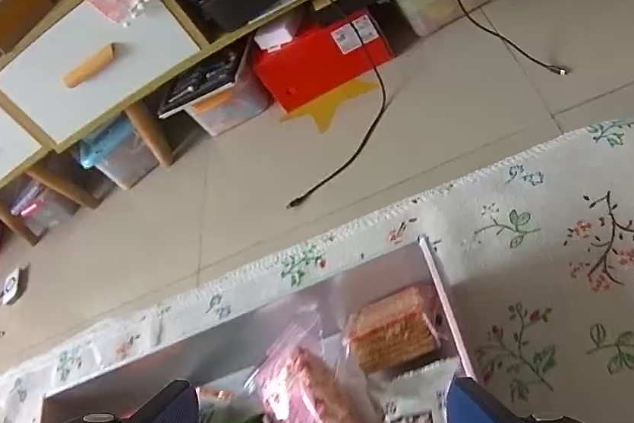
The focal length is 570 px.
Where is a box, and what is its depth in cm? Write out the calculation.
Position in the image: (320, 60)
Opposite edges: (264, 87), (377, 28)
Size in the image = √((377 − 264)² + (87 − 28)²) = 127 px
Physical size ≈ 22.2 cm
Distance = focal length × physical size / size in the image = 570 × 22.2 / 127 = 99.6 cm
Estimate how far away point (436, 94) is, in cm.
85.6
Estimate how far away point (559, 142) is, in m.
0.297
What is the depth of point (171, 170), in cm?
111.7
